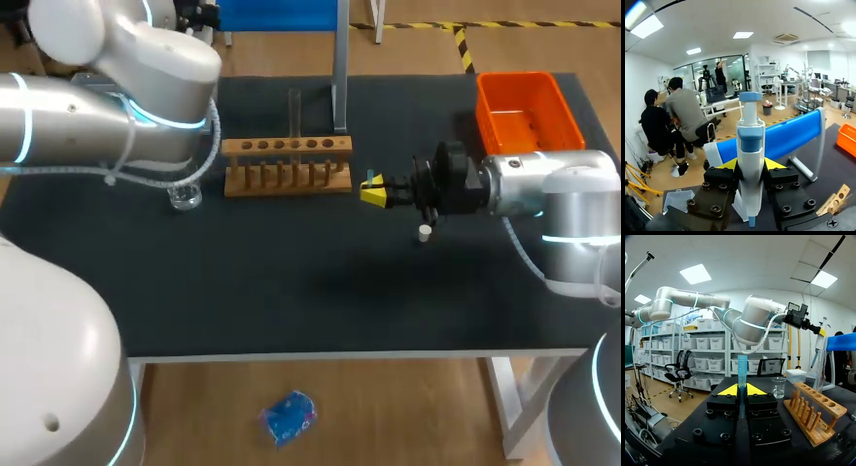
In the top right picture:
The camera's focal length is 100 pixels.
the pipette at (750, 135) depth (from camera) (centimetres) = 7.5
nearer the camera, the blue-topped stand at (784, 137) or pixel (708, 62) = blue-topped stand at (784, 137)
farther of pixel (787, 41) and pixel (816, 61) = pixel (816, 61)
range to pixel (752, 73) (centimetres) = 452.0
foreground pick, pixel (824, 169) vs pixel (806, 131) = pixel (806, 131)
